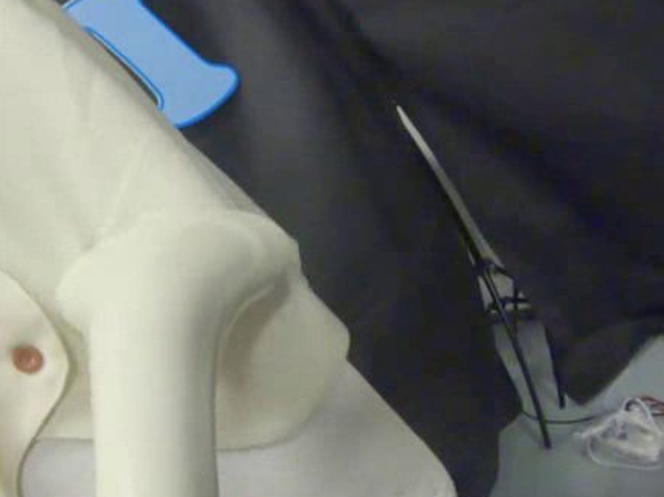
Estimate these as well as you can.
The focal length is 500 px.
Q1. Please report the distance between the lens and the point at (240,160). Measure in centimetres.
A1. 67.5 centimetres

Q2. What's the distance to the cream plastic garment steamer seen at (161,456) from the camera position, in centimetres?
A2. 10.5 centimetres

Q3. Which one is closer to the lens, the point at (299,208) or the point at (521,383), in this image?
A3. the point at (299,208)

